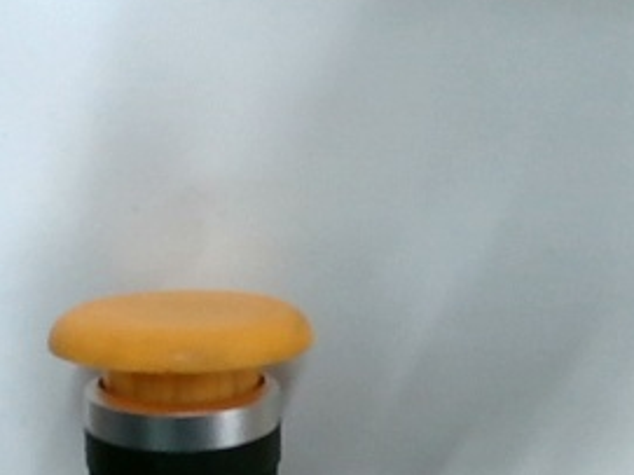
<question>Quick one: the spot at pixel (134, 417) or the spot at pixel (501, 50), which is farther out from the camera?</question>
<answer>The spot at pixel (501, 50)</answer>
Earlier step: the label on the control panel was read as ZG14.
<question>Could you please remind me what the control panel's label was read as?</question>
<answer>It was ZG14.</answer>
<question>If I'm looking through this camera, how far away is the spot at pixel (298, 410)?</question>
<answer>0.189 meters</answer>
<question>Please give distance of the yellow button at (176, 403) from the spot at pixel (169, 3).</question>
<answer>0.075 meters</answer>
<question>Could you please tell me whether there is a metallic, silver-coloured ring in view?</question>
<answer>Yes, there is a silver-coloured ring in view.</answer>
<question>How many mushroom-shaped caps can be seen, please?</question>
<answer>Just one.</answer>
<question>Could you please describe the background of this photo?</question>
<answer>The background is a plain, pale grey-white surface with soft shadows.</answer>
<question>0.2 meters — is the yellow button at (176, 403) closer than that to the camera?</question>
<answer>Yes</answer>
